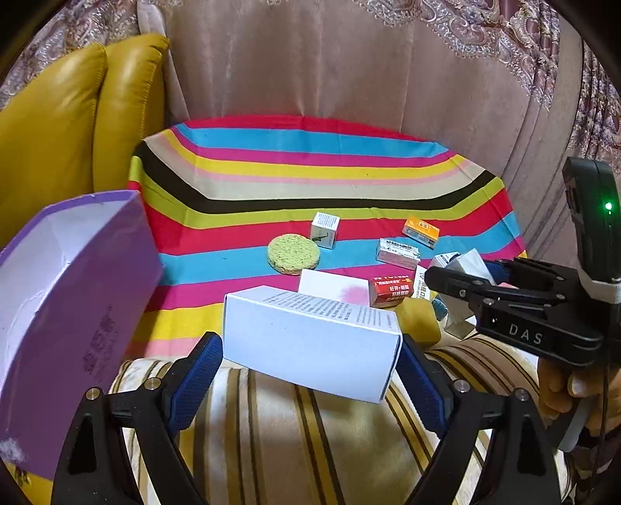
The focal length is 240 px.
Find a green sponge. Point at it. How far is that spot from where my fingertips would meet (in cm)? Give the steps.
Where the fingertips would meet: pixel (306, 330), depth ≈ 13.1 cm
Green sponge: pixel (292, 253), depth ≈ 35.1 cm
Forward = object depth - fingertip depth = 35.1 - 13.1 = 22.0 cm
Right of the fingertips ≈ -2.1 cm
Down from the fingertips ≈ -5.6 cm
Total distance = √(forward² + right² + down²) = √(22.0² + (-2.1)² + (-5.6)²) = 22.8 cm
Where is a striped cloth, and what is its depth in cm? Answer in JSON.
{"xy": [225, 185], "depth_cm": 47.4}
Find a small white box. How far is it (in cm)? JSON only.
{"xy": [328, 346], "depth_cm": 9.5}
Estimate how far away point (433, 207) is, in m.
0.559
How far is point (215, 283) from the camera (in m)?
0.312
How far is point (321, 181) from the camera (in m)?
0.553
